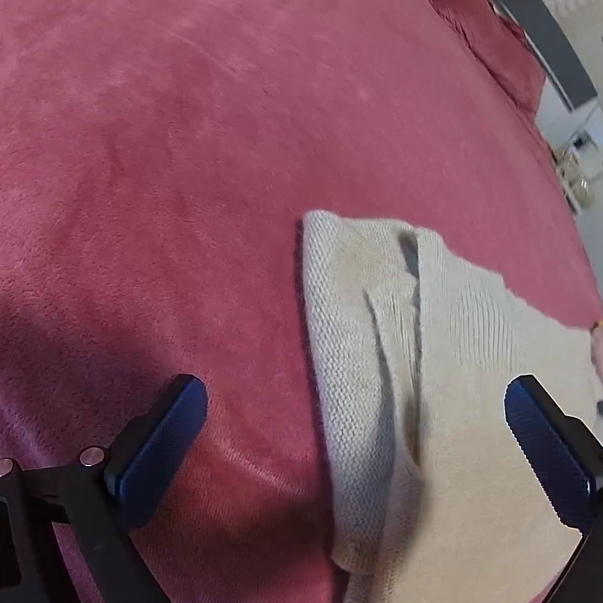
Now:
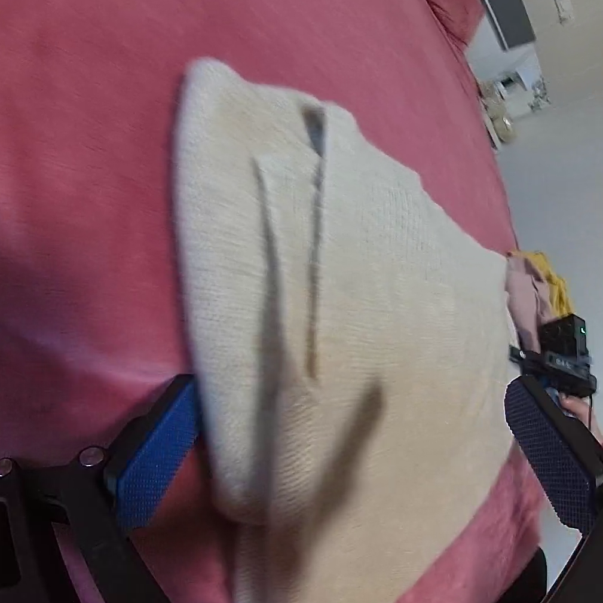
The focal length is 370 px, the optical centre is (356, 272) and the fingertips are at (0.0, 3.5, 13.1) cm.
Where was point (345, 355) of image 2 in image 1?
[442, 445]
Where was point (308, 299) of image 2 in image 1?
[413, 404]
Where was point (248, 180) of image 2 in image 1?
[362, 312]
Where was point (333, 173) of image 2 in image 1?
[427, 294]
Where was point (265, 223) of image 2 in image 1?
[378, 346]
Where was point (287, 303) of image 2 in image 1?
[398, 409]
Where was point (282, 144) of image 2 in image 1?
[386, 275]
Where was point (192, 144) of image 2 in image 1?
[317, 287]
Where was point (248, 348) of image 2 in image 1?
[369, 443]
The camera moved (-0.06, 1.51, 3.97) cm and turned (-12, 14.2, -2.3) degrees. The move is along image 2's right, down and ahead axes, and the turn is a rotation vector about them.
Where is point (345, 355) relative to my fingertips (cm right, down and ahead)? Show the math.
Match in image 1: (442, 445)
Lens distortion: too large to triangulate
Depth ≈ 14.9 cm
Right of the camera = (x - centre x) * depth / focal length = (345 - 356) * 14.9 / 370 = -0.4 cm
Down from the camera = (y - centre y) * depth / focal length = (355 - 272) * 14.9 / 370 = 3.3 cm
Offset = (right, down, depth) - fingertips = (-0.4, 3.3, 14.9) - (0.0, 3.5, 13.1) = (-0.4, -0.2, 1.8) cm
Is that point where the fingertips would close? no
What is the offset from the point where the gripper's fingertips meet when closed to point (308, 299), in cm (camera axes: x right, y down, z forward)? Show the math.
Match in image 1: (413, 404)
Lens distortion: too large to triangulate
Depth ≈ 13.9 cm
Right of the camera = (x - centre x) * depth / focal length = (308 - 356) * 13.9 / 370 = -1.8 cm
Down from the camera = (y - centre y) * depth / focal length = (299 - 272) * 13.9 / 370 = 1.0 cm
Offset = (right, down, depth) - fingertips = (-1.8, 1.0, 13.9) - (0.0, 3.5, 13.1) = (-1.8, -2.5, 0.8) cm
Is that point where the fingertips would close? no
